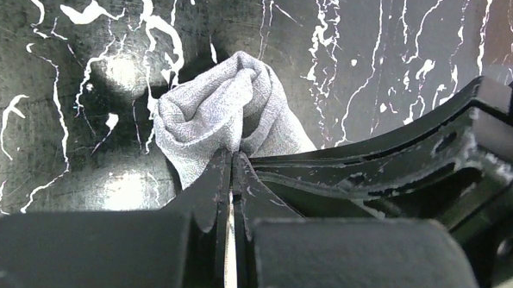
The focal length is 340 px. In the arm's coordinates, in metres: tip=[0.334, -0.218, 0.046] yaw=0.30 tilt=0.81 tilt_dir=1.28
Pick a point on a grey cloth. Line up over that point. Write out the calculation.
Grey cloth: at (232, 108)
Where the gripper would land: (201, 139)
Offset right in the picture ≈ 0.000 m
Offset up in the picture ≈ 0.023 m
Picture right, in the arm's axes = (cos(yaw), sin(yaw)) = (cos(0.30), sin(0.30)) = (0.955, 0.296)
Picture up, in the arm's axes = (-sin(yaw), cos(yaw)) = (-0.296, 0.955)
Move = offset right × picture right + offset up × picture up = 0.000 × (0.955, 0.296) + 0.023 × (-0.296, 0.955) = (-0.007, 0.022) m
Target = tip + move = (0.334, -0.218) + (-0.007, 0.022) = (0.327, -0.196) m
Length of the move = √((-0.007)² + 0.022²) = 0.023 m
Lined up before the move (within 0.02 m)? 0.023 ≥ 0.02, so no
